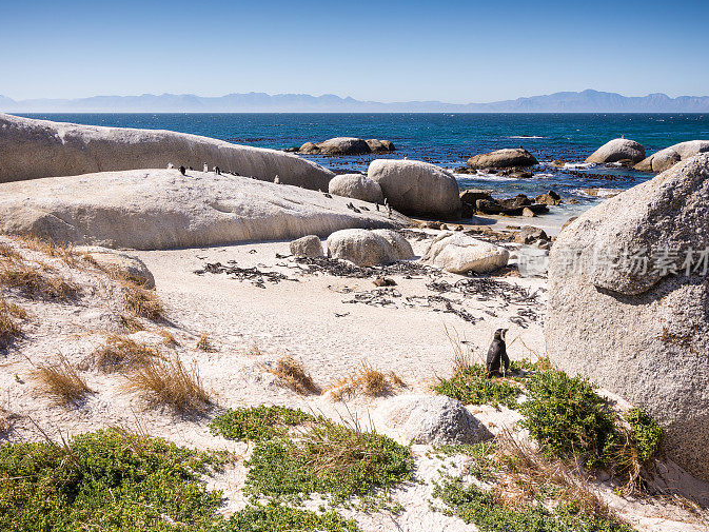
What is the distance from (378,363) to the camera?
9.63m

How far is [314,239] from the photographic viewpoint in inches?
695

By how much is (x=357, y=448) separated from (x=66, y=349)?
5.07 m

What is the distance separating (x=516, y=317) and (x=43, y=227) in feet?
45.9

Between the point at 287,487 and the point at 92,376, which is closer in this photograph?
the point at 287,487

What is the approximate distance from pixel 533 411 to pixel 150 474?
180 inches

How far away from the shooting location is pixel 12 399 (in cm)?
637

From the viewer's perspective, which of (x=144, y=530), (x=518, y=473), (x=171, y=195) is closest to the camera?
(x=144, y=530)

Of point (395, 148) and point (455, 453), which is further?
point (395, 148)

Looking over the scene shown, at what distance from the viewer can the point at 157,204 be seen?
1741 cm

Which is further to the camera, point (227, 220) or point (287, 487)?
point (227, 220)

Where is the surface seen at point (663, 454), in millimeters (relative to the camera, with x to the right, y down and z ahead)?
(3712, 2271, 6302)

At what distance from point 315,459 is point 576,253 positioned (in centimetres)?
455

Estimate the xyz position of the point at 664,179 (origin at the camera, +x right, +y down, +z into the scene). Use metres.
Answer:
(3.80, -1.06, 6.39)

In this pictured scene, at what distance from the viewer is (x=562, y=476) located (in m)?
5.75

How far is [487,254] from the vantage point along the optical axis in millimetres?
17065

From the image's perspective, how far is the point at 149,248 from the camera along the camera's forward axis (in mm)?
16656

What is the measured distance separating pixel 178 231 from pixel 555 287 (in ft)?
44.0

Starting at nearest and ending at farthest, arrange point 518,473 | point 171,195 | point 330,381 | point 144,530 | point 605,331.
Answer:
point 144,530
point 518,473
point 605,331
point 330,381
point 171,195

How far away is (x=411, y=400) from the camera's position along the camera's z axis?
7.23 m

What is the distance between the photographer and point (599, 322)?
6.98m

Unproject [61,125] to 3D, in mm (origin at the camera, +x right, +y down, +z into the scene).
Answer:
(-11944, -5716, 19966)

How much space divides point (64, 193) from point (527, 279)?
51.3 feet
